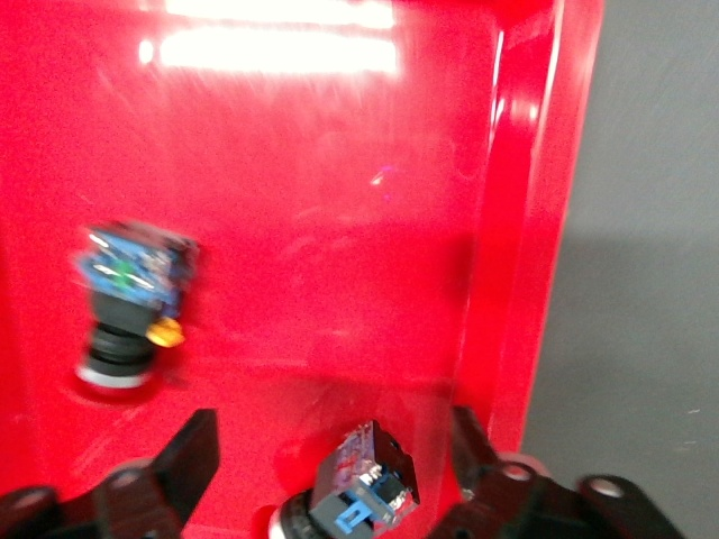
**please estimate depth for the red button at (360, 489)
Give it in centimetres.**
17.1 cm

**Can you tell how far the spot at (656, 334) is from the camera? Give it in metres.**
0.190 m

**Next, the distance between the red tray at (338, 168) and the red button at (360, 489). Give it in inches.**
5.1 in

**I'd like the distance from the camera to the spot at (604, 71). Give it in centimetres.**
16.4 cm

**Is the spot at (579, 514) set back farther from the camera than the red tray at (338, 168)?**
no

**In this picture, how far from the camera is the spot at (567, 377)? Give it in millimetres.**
199 mm

